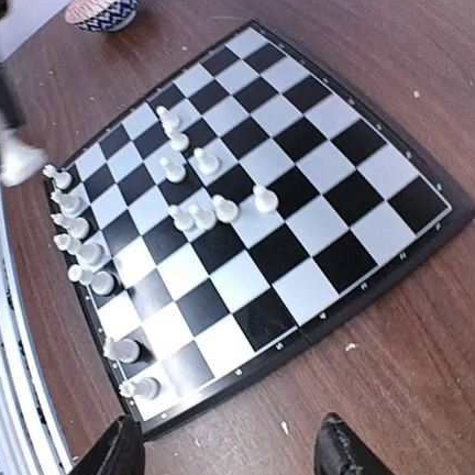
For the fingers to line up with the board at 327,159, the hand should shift 7.3 centimeters to the right.
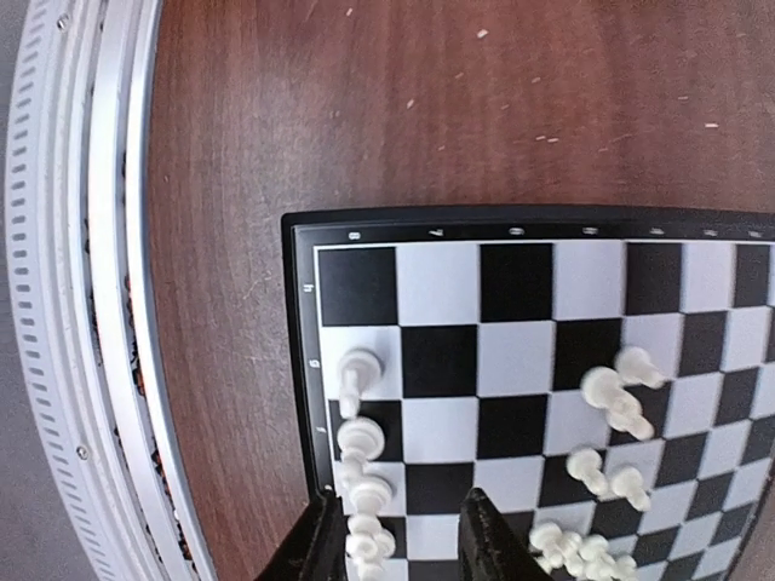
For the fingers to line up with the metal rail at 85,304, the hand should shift 18.0 centimeters to the left.
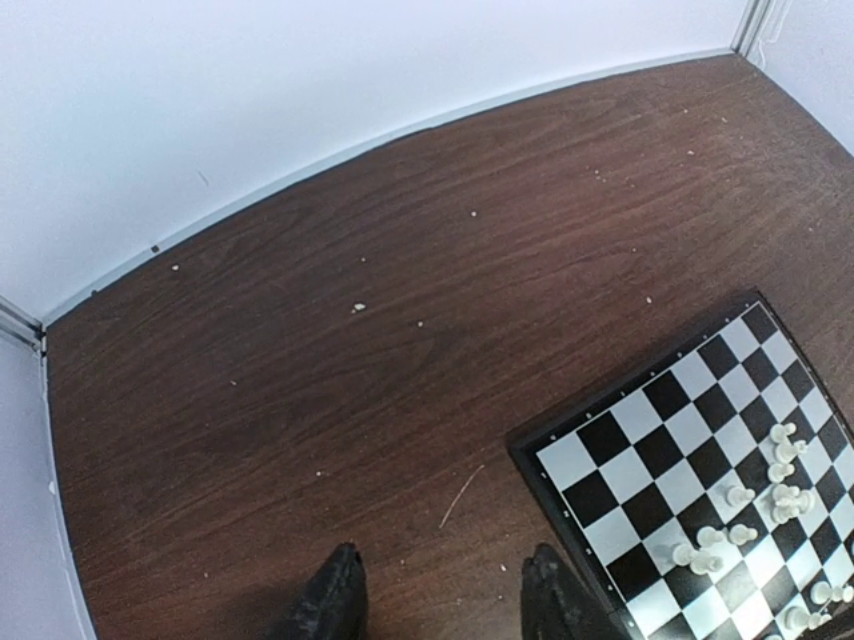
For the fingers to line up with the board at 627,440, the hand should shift 13.4 centimeters to the right.
